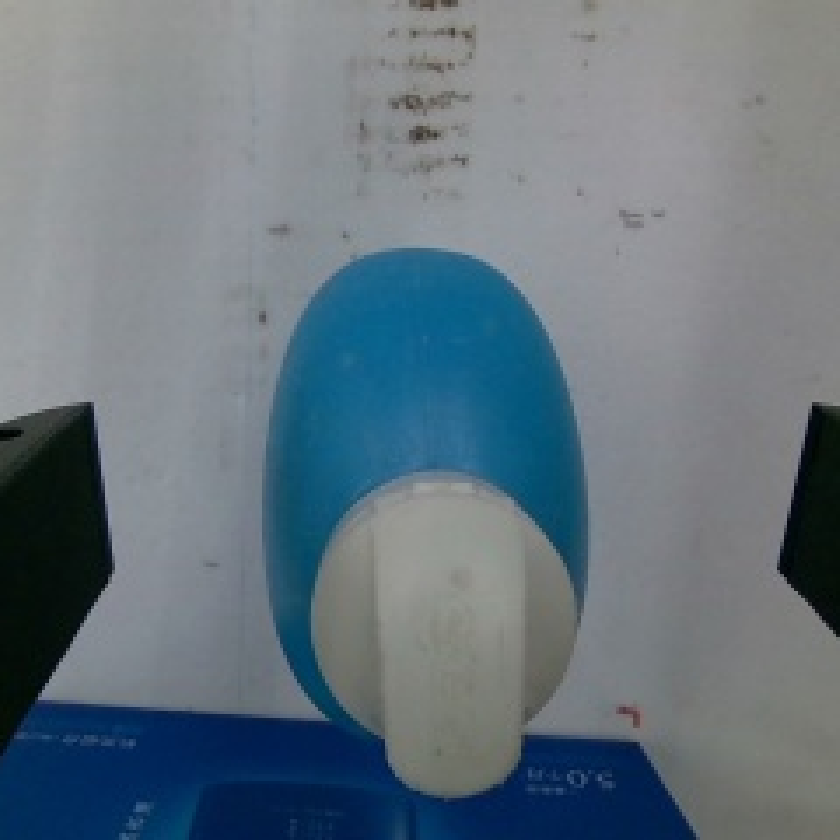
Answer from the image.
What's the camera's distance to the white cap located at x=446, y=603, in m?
0.084 m
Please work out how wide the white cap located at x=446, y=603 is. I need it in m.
0.032 m
